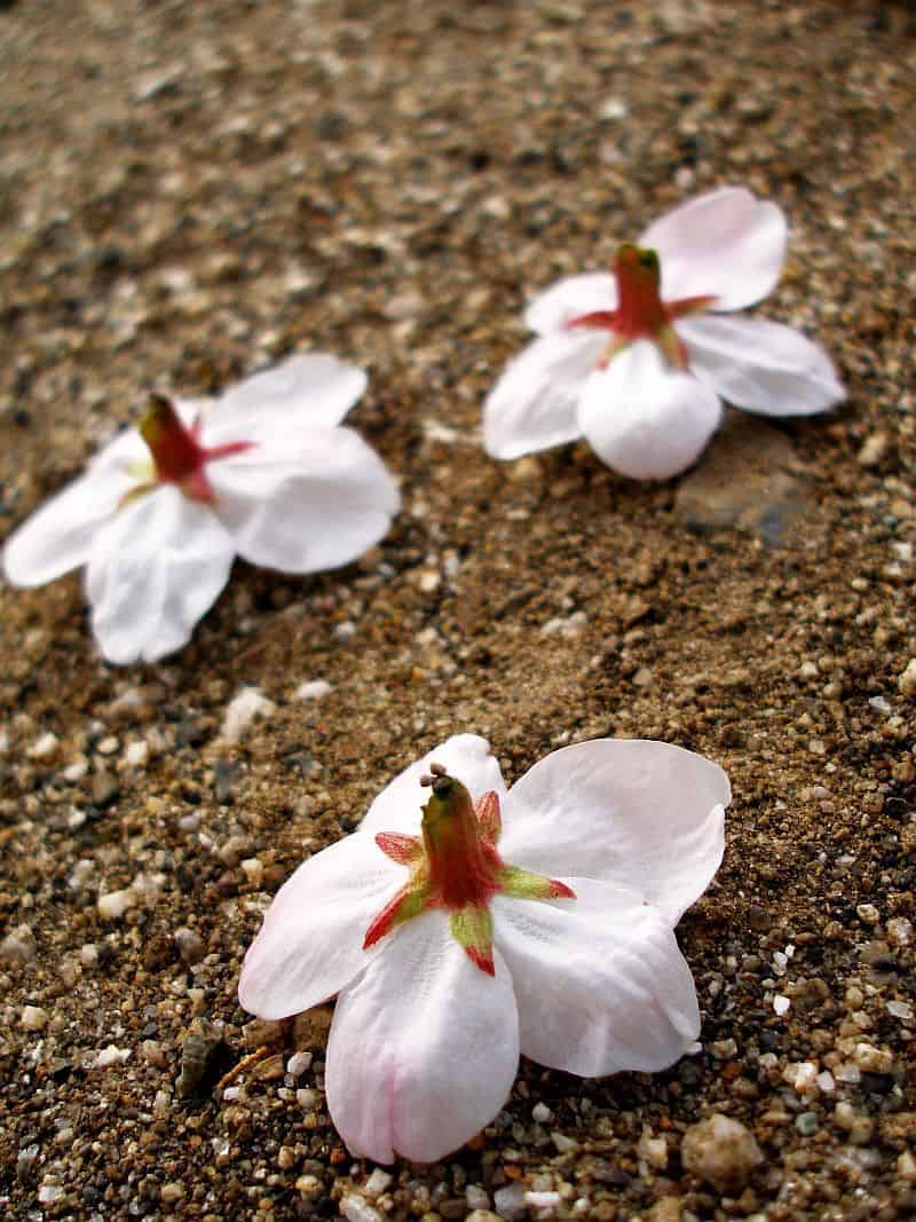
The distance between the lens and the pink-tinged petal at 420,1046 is 120 mm.
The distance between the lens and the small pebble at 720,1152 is 121 mm.
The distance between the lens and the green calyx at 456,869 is 125 mm.
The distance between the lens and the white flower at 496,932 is 125 mm.
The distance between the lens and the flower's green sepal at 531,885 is 127 mm.
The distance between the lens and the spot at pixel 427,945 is 125 mm.
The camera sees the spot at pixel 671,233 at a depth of 167 mm.
